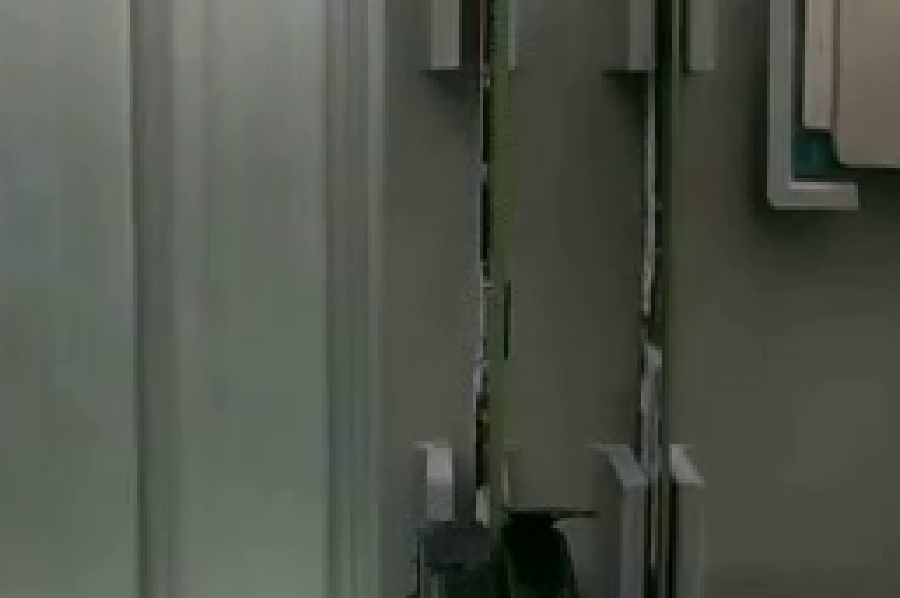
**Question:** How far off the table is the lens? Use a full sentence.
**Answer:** The camera is 28.0 centimeters above the table.

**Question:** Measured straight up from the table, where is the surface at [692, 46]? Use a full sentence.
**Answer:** Relative to the table, the height of the surface at [692, 46] is 3.2 centimeters.

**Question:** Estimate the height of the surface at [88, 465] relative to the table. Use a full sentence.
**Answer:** The surface at [88, 465] is 0.0 centimeters above the table.

